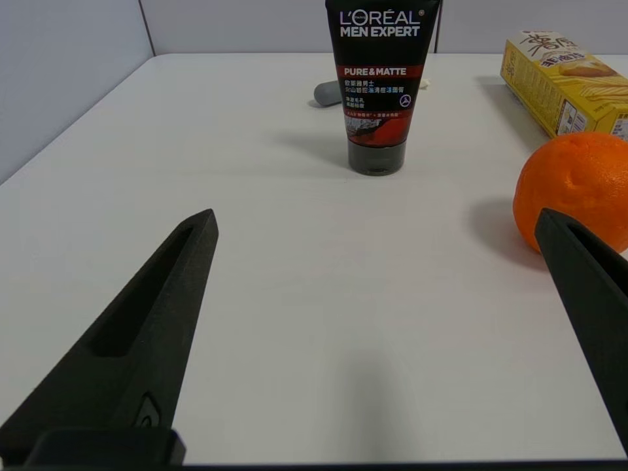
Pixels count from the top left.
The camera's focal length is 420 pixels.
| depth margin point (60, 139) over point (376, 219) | 12.9 centimetres |
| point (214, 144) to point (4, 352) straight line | 23.5 centimetres |
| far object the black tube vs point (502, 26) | point (502, 26) |
